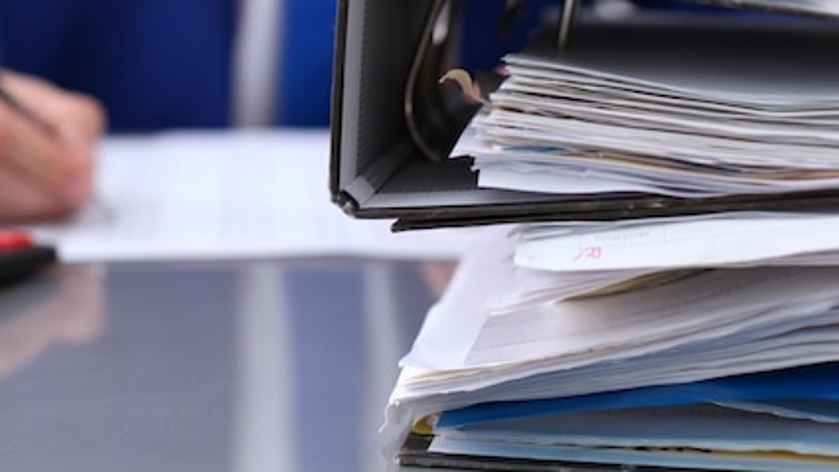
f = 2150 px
Behind the spot at x=12, y=158, at a greater camera distance, sits the spot at x=58, y=18, by 34.5 cm.
The range from the camera to the sheet of paper on desk near x=228, y=202 is 89.8 cm.
From the sheet of paper on desk near x=228, y=202 to the spot at x=383, y=202 it is 32.0 cm.
The depth of the spot at x=711, y=178 is 58.0 cm.
Measured from the camera, the spot at x=383, y=202 is 58.3 cm away.
